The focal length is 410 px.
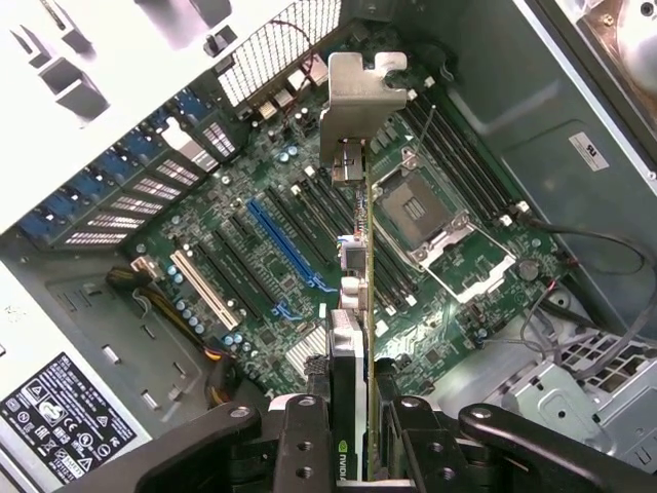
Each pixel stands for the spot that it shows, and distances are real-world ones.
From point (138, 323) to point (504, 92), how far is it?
0.337 m

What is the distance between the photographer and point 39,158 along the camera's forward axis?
380 millimetres

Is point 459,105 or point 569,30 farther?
point 459,105

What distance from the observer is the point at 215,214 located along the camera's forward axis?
372mm

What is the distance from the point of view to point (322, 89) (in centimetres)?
36.7

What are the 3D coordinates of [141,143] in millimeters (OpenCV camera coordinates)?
(-117, -68, 253)

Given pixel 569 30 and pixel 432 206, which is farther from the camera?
pixel 432 206

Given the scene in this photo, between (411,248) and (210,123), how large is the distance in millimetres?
207

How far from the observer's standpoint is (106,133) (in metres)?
0.221

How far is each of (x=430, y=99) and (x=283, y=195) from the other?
0.538ft

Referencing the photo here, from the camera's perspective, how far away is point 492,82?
31.9 cm

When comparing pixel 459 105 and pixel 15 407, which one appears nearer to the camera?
pixel 15 407

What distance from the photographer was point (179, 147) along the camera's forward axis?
0.273 m

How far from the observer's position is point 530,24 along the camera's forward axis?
23.4 centimetres

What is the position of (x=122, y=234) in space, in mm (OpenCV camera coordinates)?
(-176, -15, 345)

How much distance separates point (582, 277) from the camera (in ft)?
1.287

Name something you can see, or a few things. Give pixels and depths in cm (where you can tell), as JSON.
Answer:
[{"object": "motherboard", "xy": [258, 248], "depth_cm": 37.4}, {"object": "CPU socket", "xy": [421, 211], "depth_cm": 37.9}, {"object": "gpu", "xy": [351, 309]}, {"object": "silver bracket", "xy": [361, 98]}]

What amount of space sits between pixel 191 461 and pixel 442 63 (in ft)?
1.200
